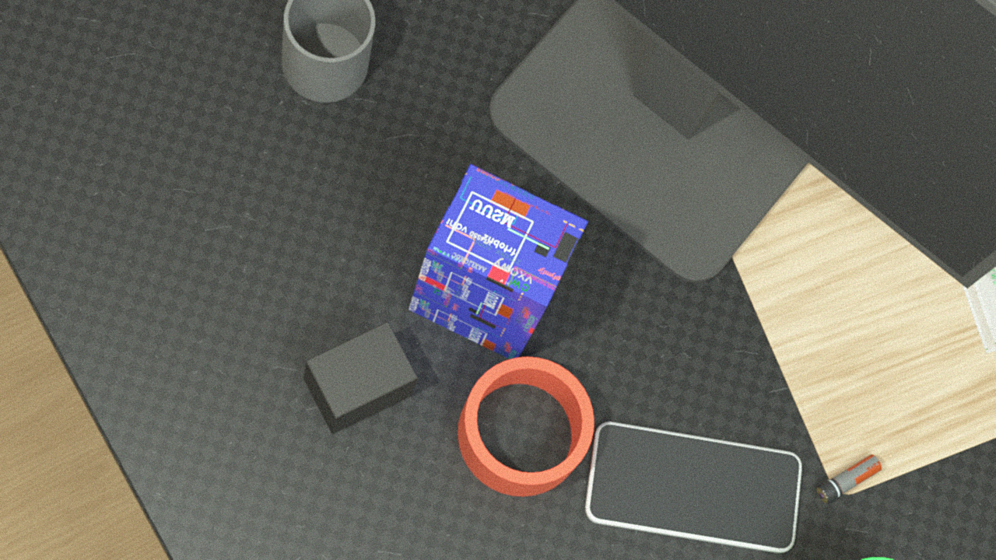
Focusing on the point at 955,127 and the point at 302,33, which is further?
the point at 302,33

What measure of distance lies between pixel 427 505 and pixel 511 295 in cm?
19.1

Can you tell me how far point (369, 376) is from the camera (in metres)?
1.408

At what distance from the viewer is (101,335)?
145.0 centimetres

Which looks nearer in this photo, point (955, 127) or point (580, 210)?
point (955, 127)

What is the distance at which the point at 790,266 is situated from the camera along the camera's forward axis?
1531 millimetres

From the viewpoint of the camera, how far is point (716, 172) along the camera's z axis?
153.4 cm

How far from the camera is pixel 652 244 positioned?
1511 mm

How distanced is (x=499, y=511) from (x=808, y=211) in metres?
0.339

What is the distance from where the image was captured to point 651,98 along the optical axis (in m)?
1.525

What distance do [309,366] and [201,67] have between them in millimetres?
265

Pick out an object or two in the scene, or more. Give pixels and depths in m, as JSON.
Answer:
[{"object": "box", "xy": [359, 377], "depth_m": 1.406}]

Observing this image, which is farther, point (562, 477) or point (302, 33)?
point (302, 33)

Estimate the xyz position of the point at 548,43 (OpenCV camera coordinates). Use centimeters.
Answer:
(3.9, -18.2, 154.6)

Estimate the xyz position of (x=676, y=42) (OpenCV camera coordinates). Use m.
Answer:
(0.125, -0.167, 1.403)

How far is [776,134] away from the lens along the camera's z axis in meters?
1.411

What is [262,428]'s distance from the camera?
144.6 centimetres

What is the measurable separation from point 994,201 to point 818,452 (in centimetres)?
28.8
